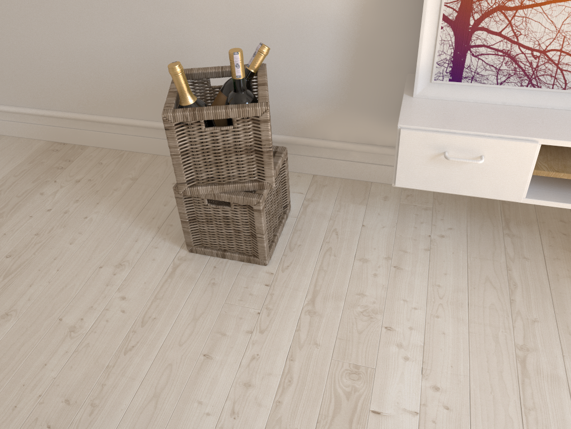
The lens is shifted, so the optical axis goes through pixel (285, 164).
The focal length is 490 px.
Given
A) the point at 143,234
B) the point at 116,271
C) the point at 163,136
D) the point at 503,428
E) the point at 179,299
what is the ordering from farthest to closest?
the point at 163,136 > the point at 143,234 > the point at 116,271 > the point at 179,299 > the point at 503,428

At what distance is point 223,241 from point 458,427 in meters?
0.80

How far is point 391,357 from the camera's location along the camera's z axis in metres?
1.26

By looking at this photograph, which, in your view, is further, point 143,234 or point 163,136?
point 163,136

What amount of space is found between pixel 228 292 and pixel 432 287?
596 mm

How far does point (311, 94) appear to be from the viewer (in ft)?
5.64

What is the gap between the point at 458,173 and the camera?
135 centimetres

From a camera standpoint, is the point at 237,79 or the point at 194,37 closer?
the point at 237,79

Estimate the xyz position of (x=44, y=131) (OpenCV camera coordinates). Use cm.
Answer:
(-107, -15, 218)

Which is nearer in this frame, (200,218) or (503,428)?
(503,428)

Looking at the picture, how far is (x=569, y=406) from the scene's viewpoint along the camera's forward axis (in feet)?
3.71

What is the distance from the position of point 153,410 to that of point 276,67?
1.10 m

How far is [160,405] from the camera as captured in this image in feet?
3.88

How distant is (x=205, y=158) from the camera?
1.36 meters

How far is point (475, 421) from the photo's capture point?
1114mm

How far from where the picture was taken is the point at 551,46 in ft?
4.21

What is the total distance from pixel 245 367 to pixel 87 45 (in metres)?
1.32

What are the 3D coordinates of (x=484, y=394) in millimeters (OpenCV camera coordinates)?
(471, 542, 1165)

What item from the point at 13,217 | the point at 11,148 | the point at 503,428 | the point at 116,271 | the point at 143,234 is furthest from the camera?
the point at 11,148

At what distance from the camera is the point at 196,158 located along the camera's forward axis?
1.35 m

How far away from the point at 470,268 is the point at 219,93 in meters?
0.91

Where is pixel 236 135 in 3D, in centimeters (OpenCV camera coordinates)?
(-13, -8, 131)

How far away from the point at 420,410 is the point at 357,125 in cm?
93
